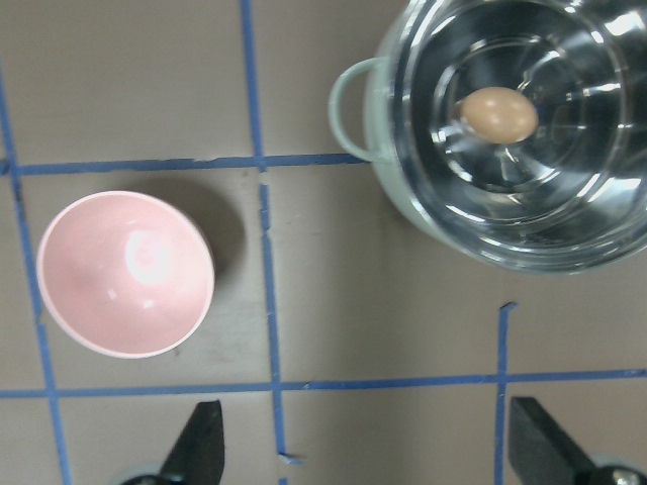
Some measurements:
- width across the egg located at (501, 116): 6 centimeters
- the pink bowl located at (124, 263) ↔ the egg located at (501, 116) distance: 37 centimeters
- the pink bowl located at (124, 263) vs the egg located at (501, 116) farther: the pink bowl
